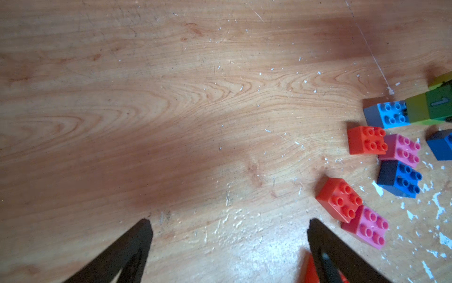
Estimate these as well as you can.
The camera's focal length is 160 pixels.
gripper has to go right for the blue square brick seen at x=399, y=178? yes
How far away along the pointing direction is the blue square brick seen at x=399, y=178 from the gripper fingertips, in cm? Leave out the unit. 8.3
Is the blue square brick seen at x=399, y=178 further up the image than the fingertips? yes
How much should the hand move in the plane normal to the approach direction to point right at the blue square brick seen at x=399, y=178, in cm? 20.2 to the right and 3.6 down
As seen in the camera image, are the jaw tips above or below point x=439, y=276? above
